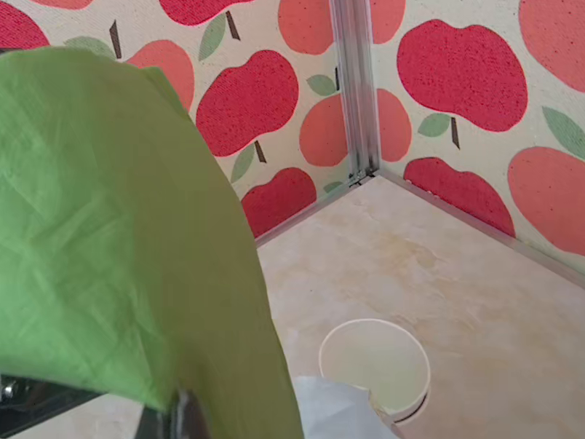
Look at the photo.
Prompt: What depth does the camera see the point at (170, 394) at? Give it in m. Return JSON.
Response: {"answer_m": 0.084}

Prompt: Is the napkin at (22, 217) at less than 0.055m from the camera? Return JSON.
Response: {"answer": false}

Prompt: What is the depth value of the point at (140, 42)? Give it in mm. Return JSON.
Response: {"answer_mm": 591}

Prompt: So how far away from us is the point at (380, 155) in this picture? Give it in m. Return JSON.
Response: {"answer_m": 0.889}

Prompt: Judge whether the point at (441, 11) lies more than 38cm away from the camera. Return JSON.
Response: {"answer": true}

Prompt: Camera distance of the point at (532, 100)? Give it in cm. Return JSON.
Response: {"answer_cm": 63.6}

